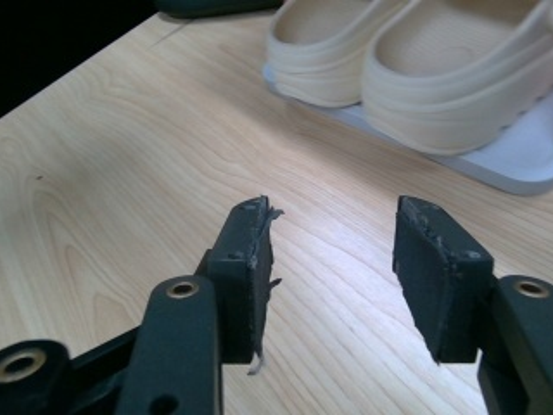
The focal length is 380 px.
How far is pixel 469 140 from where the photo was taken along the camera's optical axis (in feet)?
0.66

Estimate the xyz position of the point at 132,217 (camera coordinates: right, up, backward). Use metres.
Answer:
(-0.106, -0.007, -0.286)

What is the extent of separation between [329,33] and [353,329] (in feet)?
0.67

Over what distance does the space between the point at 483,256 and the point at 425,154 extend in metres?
0.18

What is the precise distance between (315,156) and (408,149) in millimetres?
63

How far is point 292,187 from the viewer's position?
0.25 meters

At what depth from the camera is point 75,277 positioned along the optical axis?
0.27m

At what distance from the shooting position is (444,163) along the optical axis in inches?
8.79

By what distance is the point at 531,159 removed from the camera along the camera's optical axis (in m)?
0.20

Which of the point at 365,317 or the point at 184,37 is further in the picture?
the point at 184,37

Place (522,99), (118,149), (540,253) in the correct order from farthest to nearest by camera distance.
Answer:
(118,149)
(522,99)
(540,253)

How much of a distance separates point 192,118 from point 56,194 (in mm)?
132

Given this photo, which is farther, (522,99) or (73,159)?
(73,159)

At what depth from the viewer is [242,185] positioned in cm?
26.9

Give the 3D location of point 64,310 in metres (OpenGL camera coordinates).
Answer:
(-0.138, -0.067, -0.254)

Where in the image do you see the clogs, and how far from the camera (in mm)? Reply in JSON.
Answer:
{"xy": [420, 59], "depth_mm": 227}

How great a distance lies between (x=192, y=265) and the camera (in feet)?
0.80

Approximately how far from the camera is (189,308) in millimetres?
66
